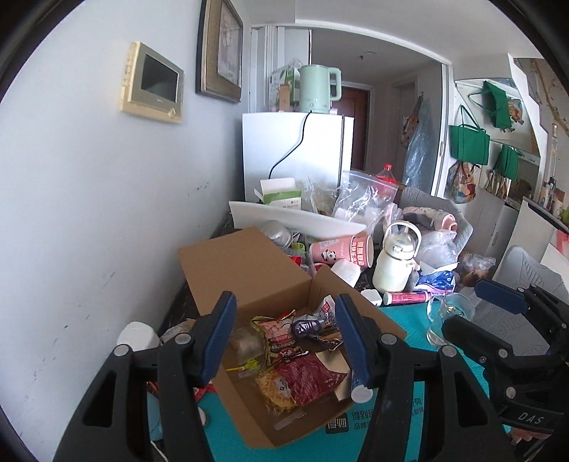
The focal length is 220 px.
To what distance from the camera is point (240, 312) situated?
0.369 m

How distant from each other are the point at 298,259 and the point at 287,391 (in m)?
0.303

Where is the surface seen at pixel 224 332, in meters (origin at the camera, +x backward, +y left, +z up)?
(-0.092, 0.027, -0.042)

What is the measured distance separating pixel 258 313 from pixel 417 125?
2.333 metres

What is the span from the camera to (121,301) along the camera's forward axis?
30.9 cm

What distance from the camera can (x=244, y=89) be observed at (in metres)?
1.114

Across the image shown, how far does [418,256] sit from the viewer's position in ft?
1.764

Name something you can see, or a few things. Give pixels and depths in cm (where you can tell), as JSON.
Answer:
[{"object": "pink tube", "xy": [409, 297], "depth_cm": 48.0}, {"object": "glass", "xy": [445, 316]}, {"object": "teal mat", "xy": [416, 431]}, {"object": "open cardboard box", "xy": [249, 270], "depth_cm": 45.0}, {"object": "pink panda cup", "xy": [341, 249], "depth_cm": 57.2}, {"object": "red packet", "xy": [306, 377], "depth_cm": 28.1}]

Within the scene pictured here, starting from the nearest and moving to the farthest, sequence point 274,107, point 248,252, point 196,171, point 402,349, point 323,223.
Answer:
point 402,349, point 248,252, point 323,223, point 196,171, point 274,107

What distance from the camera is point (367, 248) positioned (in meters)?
0.530

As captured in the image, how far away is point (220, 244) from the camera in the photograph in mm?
530

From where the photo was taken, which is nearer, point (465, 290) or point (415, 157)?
point (465, 290)

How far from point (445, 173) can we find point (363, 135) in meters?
2.250

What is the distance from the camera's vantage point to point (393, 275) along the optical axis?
490 millimetres

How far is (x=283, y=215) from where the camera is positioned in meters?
0.552

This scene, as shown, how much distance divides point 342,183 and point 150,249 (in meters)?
0.553

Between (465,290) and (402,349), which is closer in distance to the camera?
(402,349)

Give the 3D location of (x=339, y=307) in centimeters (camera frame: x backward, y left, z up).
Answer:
(-10.8, -2.9, -3.5)
